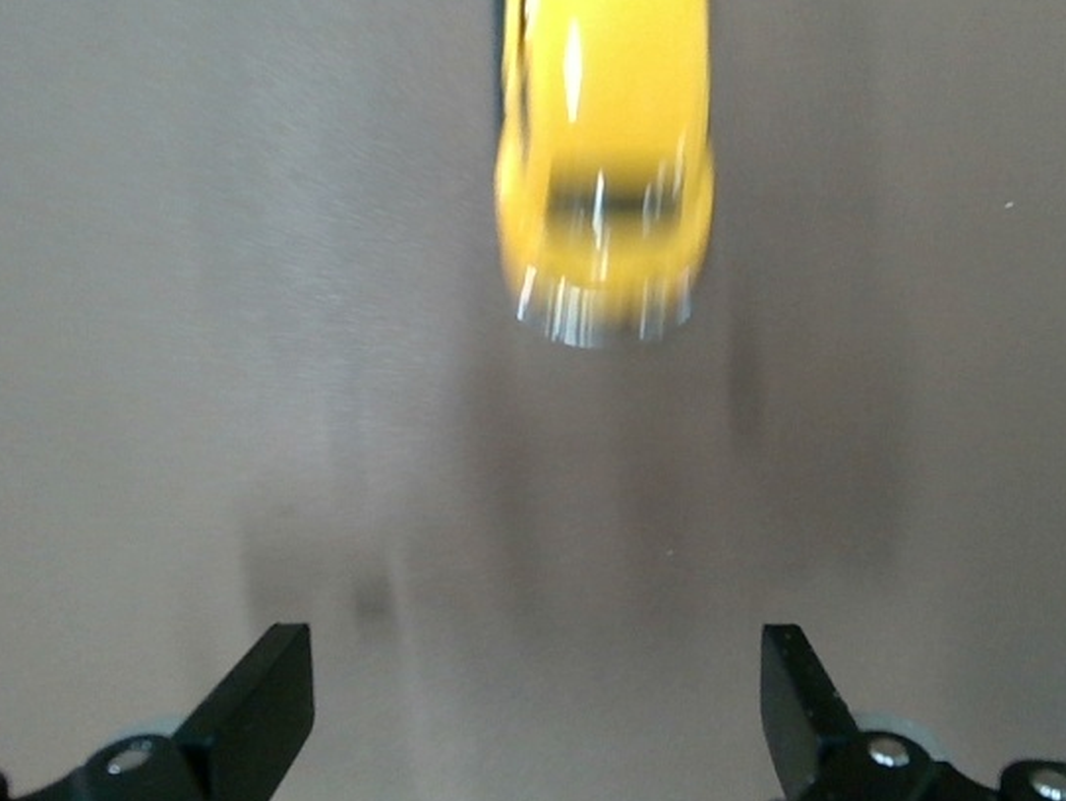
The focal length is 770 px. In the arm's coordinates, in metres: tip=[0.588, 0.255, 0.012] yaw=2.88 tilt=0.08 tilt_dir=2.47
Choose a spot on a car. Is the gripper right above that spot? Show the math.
Car: pixel (600, 105)
Spot straight below the gripper: (537, 596)
Gap right in the picture ≈ 0.014 m
Gap up in the picture ≈ 0.107 m
Picture right, in the arm's axes = (cos(yaw), sin(yaw)) = (cos(2.88), sin(2.88)) = (-0.966, 0.259)
Picture up, in the arm's axes = (-sin(yaw), cos(yaw)) = (-0.259, -0.966)
Move = gap right × picture right + gap up × picture up = 0.014 × (-0.966, 0.259) + 0.107 × (-0.259, -0.966) = (-0.041, -0.100) m
New position = tip + move = (0.588, 0.255) + (-0.041, -0.100) = (0.547, 0.155) m
Length of the move = √((-0.041)² + (-0.100)²) = 0.108 m
Lined up (within 0.02 m)? 0.108 ≥ 0.02, so no
